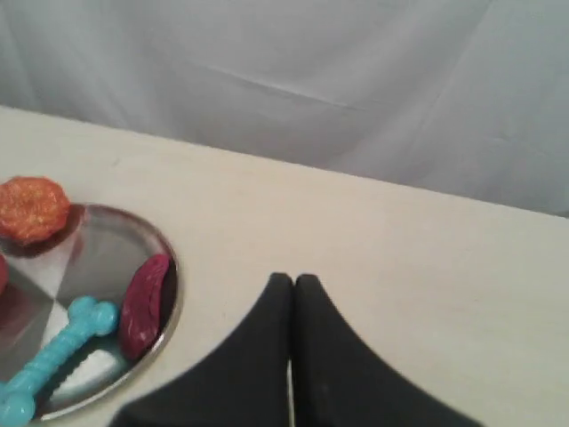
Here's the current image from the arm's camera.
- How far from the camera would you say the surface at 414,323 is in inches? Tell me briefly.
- About 20.1 inches from the camera.
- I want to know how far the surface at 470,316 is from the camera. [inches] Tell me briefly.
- About 20.7 inches from the camera.
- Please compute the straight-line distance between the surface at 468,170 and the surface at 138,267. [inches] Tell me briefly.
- Around 33.3 inches, point to point.
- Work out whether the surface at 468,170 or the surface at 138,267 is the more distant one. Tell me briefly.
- the surface at 468,170
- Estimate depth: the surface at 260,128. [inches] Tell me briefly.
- Roughly 43.2 inches from the viewpoint.
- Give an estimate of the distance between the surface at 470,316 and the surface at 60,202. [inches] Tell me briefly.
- Straight line: 19.9 inches.
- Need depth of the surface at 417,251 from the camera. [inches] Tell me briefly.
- It's 23.1 inches away.
